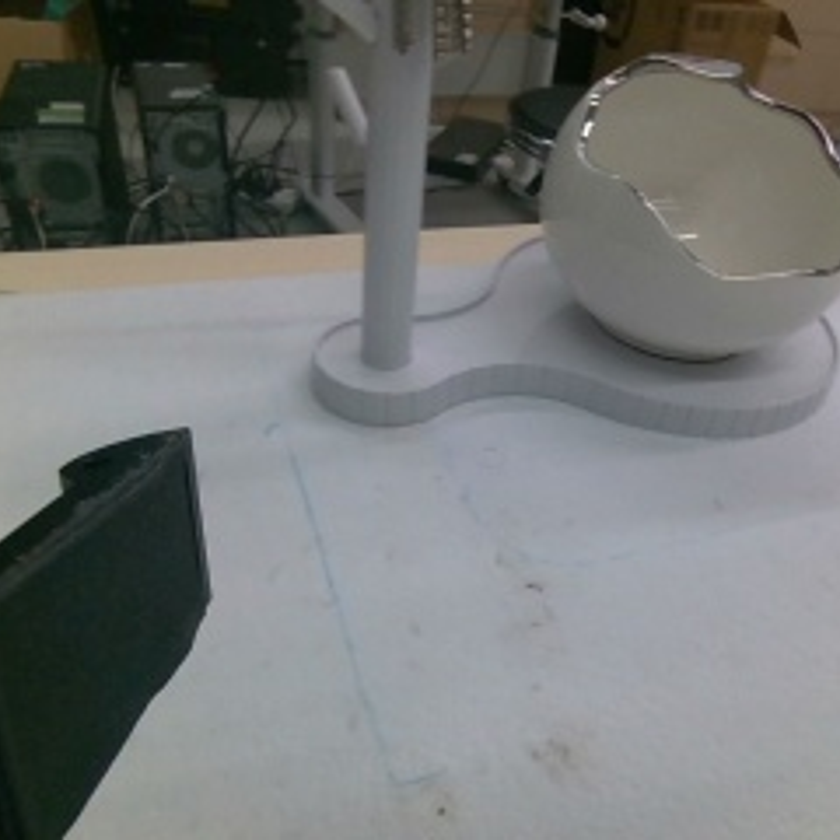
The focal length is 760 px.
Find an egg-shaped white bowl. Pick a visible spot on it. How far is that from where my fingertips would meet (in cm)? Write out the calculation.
Where the fingertips would meet: at (554, 470), depth ≈ 11.4 cm
Egg-shaped white bowl: at (705, 197), depth ≈ 36.5 cm
Forward = object depth - fingertip depth = 36.5 - 11.4 = 25.1 cm
Right of the fingertips ≈ 9.4 cm
Down from the fingertips ≈ -11.4 cm
Distance = √(forward² + right² + down²) = √(25.1² + 9.4² + (-11.4)²) = 29.1 cm
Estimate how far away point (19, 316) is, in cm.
32.3
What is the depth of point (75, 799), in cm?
6.4
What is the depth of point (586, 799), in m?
0.190
